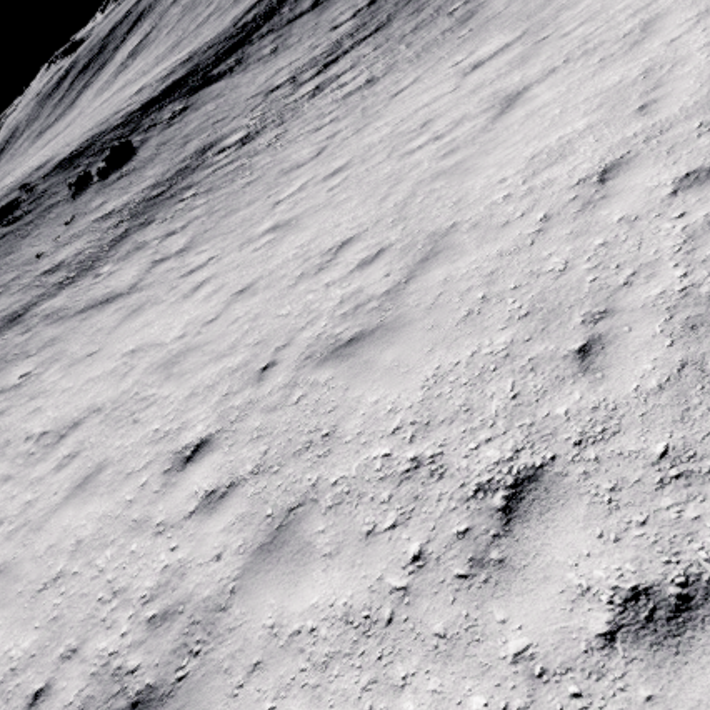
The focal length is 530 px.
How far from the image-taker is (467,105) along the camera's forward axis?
35.4ft

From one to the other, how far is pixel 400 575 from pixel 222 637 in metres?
1.66

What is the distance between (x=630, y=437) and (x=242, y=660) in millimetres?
3280

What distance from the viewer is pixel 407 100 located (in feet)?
44.0

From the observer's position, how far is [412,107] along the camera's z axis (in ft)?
41.8

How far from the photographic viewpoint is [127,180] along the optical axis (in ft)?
79.7

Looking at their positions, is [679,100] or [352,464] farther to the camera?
[679,100]

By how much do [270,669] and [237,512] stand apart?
1.69 m

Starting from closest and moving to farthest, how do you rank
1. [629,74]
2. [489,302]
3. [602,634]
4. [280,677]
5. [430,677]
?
[602,634] → [430,677] → [280,677] → [489,302] → [629,74]

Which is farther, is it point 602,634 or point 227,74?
point 227,74

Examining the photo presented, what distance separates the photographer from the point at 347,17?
24110 millimetres

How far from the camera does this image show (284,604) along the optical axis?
4430 mm

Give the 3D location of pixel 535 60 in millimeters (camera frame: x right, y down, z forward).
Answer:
(3475, -5796, 10513)

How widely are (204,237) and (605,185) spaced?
10.8 m

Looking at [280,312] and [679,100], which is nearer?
[679,100]

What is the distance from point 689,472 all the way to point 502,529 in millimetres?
1167

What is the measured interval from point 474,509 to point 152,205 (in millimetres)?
19128

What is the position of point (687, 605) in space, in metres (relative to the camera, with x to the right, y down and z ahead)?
(1.68, 1.27, 3.12)

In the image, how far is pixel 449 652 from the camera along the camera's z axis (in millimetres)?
3528

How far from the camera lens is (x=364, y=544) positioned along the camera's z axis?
444 centimetres

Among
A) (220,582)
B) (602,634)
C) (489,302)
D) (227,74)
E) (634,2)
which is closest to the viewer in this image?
(602,634)

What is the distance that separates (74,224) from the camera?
22.9m

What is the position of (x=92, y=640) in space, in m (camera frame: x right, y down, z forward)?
(-2.59, 2.77, 5.18)
